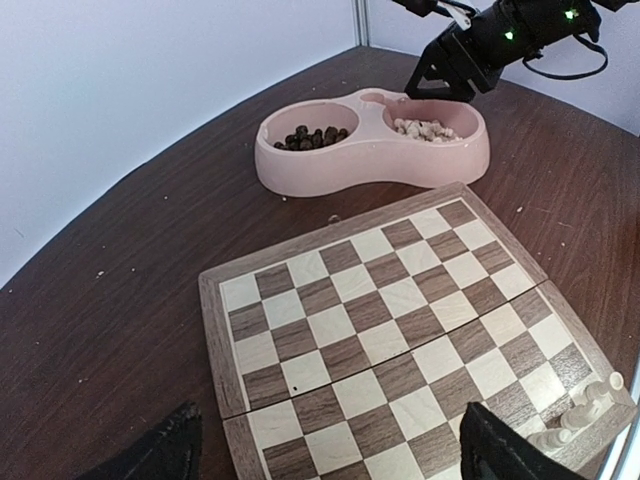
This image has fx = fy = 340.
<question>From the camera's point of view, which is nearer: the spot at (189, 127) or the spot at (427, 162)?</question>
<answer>The spot at (427, 162).</answer>
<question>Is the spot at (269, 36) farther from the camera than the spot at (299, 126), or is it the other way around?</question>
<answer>The spot at (269, 36).</answer>
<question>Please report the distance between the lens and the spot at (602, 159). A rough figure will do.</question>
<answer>Around 380 millimetres.</answer>
